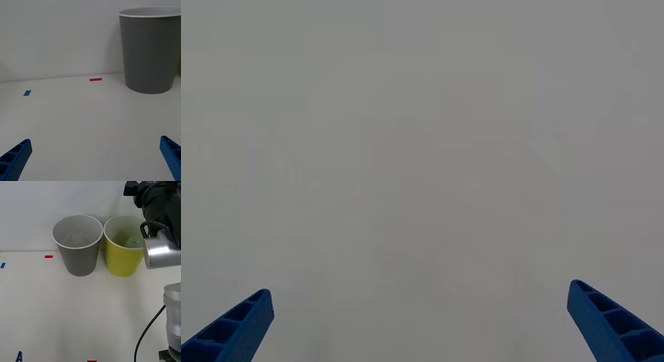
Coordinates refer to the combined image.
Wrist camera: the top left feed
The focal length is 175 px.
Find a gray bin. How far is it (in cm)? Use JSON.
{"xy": [154, 52], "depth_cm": 44.8}
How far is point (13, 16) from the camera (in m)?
0.56
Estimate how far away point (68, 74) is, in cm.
67.8
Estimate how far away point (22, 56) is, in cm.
63.0
